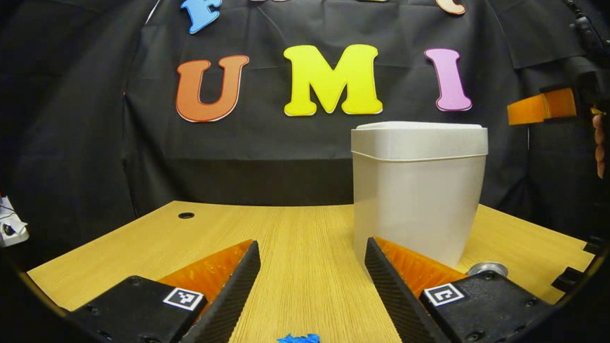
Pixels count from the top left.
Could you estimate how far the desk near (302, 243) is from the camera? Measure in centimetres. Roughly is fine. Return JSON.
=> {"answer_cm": 48}
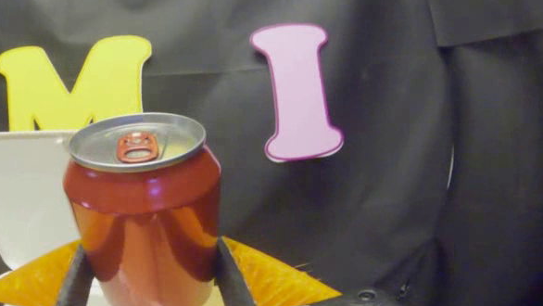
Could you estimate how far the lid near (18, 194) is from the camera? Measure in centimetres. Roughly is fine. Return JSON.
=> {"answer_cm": 18}
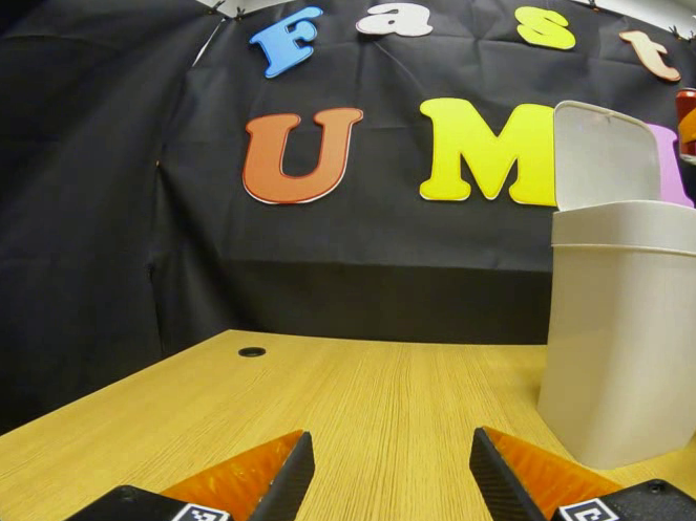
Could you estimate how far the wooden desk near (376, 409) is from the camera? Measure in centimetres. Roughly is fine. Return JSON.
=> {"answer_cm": 37}
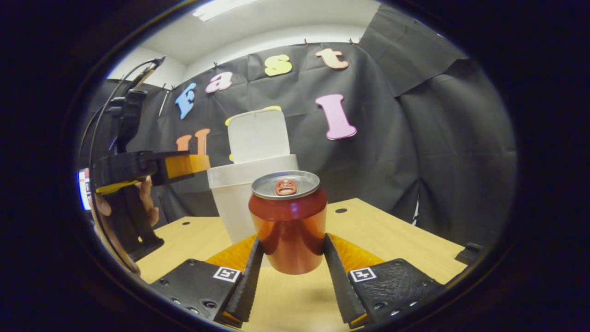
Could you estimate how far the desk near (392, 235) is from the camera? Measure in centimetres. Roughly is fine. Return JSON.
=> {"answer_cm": 32}
